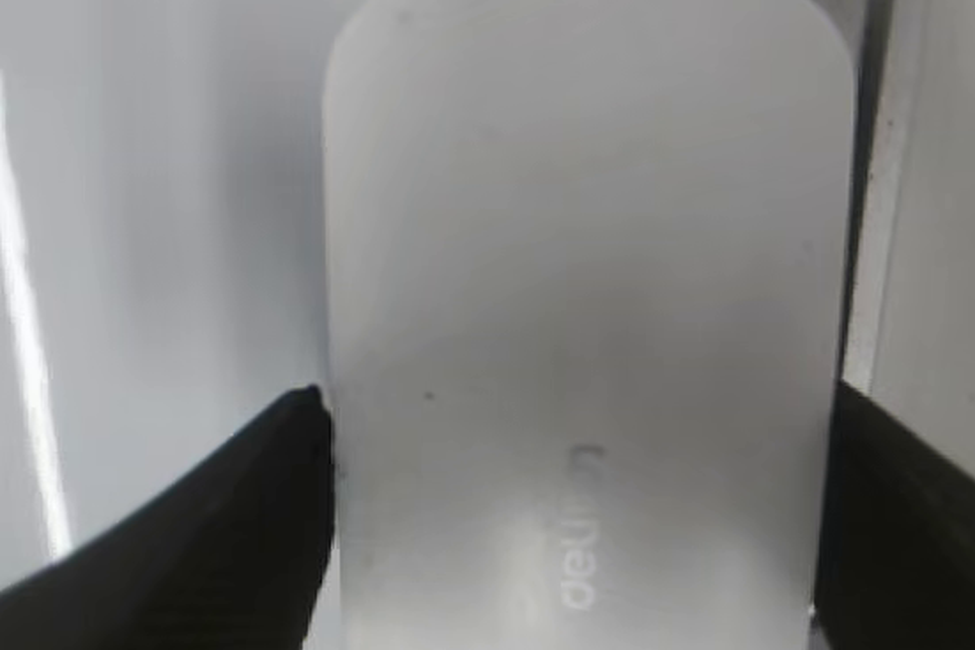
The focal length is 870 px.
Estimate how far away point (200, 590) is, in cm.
7.9
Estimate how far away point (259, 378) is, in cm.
14.5
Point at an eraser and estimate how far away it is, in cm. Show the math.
Position in the image: (575, 349)
Edge pixels: (331, 342), (836, 342)
Size in the image = 836 − 331 = 505 px
Physical size ≈ 6.1 cm
Depth = focal length × physical size ÷ size in the image = 870 × 6.1 ÷ 505 = 10.5 cm
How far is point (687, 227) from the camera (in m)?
0.102
